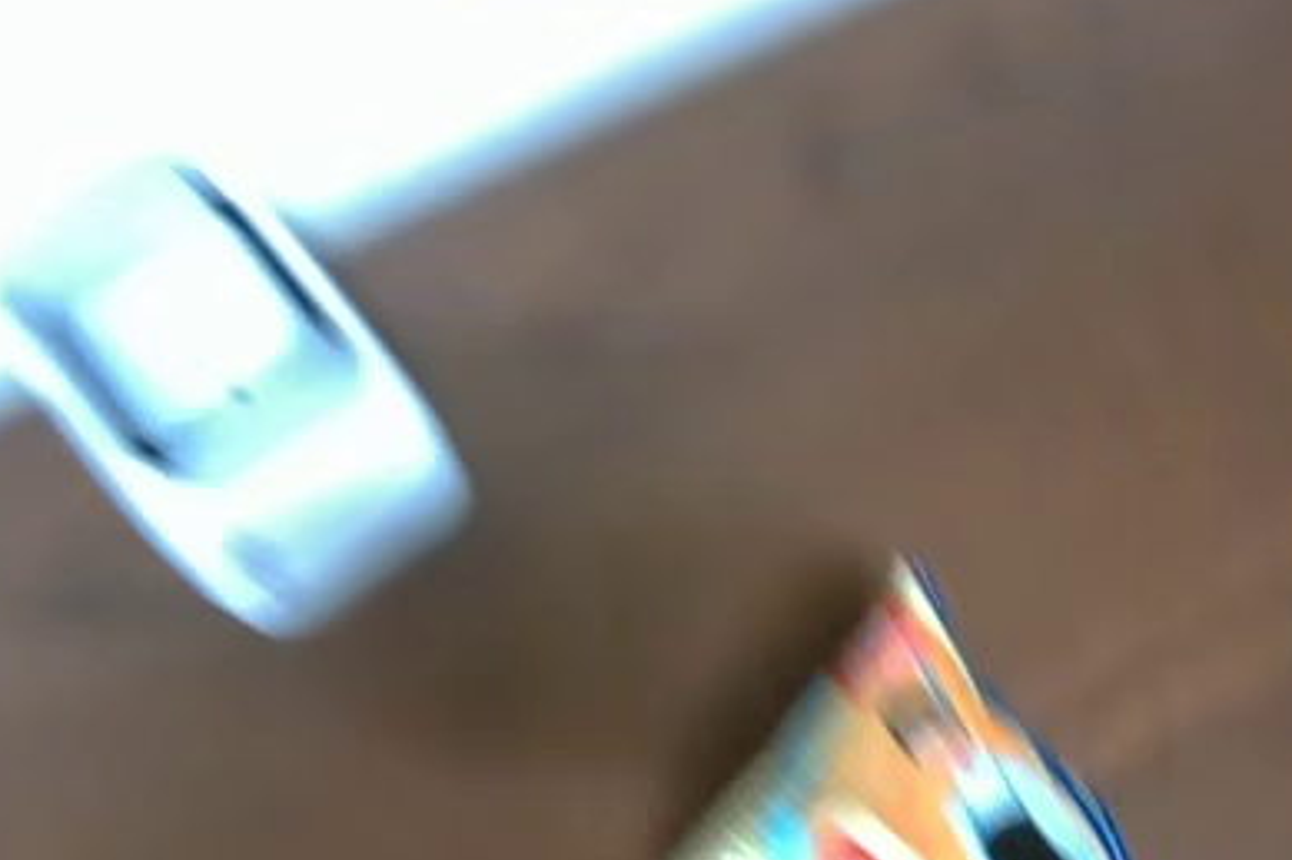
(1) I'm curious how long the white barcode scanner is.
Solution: approximately 15.0 centimeters
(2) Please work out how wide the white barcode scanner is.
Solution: approximately 9.1 centimeters
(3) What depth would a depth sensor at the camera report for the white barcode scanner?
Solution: approximately 33.0 centimeters
